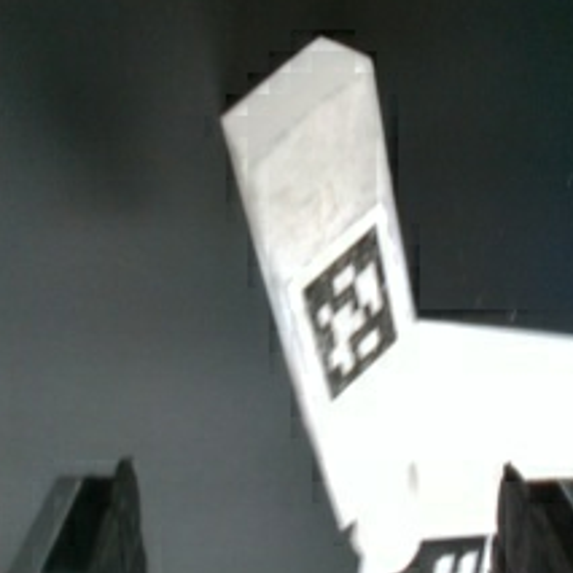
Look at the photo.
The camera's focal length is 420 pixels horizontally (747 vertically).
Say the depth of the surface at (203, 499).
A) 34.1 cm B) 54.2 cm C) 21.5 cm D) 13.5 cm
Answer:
D
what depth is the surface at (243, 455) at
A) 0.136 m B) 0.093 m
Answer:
A
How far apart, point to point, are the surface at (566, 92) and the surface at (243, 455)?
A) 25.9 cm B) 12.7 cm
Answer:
B
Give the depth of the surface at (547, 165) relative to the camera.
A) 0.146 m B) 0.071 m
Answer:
A
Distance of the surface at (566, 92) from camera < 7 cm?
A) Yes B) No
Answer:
B
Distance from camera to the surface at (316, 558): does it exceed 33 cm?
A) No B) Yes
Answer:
A
